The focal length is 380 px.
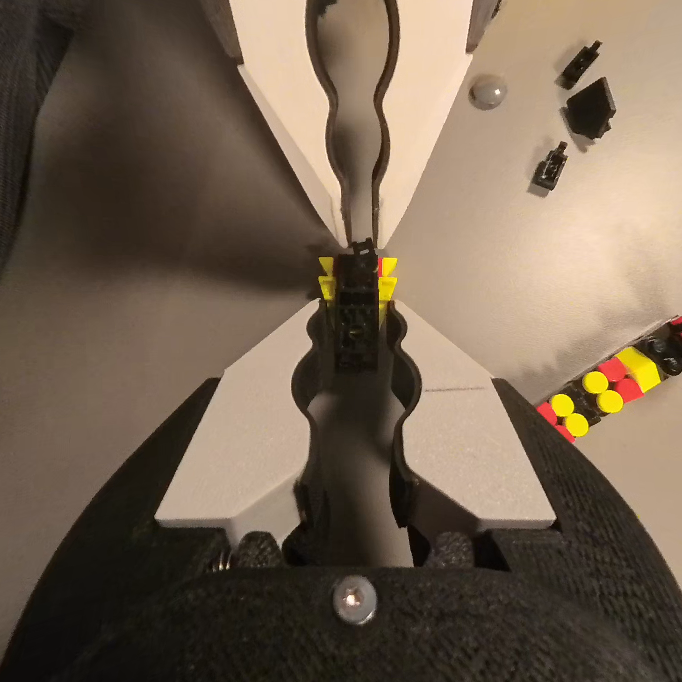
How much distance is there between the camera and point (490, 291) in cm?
15.4

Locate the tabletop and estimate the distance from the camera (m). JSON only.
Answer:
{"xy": [638, 240], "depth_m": 0.152}

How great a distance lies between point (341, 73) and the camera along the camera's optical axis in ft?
0.600

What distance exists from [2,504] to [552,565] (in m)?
0.190

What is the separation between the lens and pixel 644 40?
172mm

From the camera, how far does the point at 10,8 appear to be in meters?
0.159

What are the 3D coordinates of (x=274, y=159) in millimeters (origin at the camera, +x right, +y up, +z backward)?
(-30, 85, -176)

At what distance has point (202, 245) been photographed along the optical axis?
16.9 centimetres

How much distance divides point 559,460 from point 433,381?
3.2 cm

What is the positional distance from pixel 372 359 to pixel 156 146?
0.483ft

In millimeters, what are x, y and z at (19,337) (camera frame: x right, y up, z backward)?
(-135, 2, -167)

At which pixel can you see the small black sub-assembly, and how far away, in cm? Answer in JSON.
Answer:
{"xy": [355, 317], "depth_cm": 13.9}

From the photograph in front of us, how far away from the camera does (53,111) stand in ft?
0.628

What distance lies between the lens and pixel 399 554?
5.35 inches

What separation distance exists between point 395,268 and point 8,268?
0.172 metres

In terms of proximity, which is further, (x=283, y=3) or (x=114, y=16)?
(x=114, y=16)

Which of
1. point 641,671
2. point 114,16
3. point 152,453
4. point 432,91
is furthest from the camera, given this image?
point 114,16

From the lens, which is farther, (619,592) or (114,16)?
(114,16)

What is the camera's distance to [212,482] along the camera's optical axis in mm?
72
